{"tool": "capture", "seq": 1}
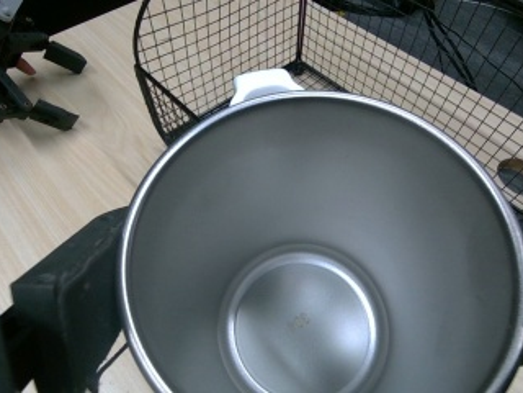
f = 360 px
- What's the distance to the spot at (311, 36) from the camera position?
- 48.8 centimetres.
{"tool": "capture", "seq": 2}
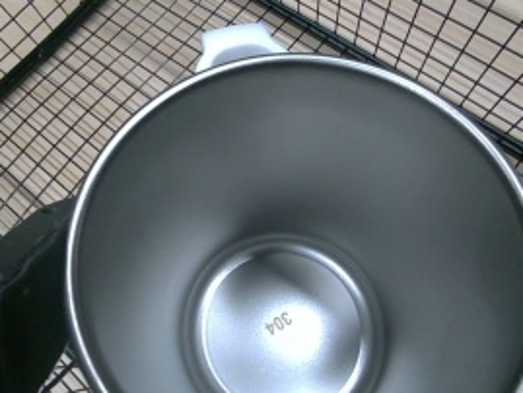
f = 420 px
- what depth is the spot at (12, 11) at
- 25.9 centimetres.
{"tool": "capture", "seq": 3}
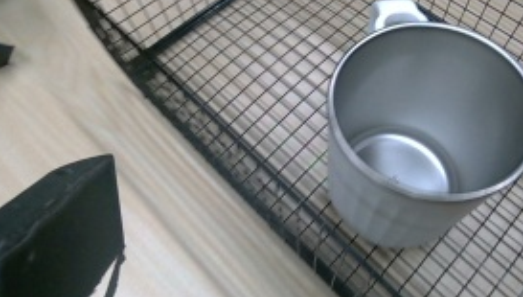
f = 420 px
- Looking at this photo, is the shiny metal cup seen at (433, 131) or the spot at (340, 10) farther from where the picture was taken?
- The spot at (340, 10).
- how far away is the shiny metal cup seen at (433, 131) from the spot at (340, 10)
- 14.5 centimetres.
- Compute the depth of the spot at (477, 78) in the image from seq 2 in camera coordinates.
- 21.9 centimetres.
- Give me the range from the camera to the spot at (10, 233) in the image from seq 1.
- 32.8 centimetres.
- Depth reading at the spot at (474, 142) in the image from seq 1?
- 38.1 centimetres.
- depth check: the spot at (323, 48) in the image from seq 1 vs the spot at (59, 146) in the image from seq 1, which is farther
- The spot at (323, 48) in the image from seq 1.
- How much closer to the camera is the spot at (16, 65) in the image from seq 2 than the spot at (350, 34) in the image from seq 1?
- 24.0 centimetres.
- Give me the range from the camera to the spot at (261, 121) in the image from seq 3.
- 30.3 centimetres.
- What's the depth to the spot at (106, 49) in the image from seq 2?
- 24.6 centimetres.
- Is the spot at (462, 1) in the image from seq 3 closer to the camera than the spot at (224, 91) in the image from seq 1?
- Yes.
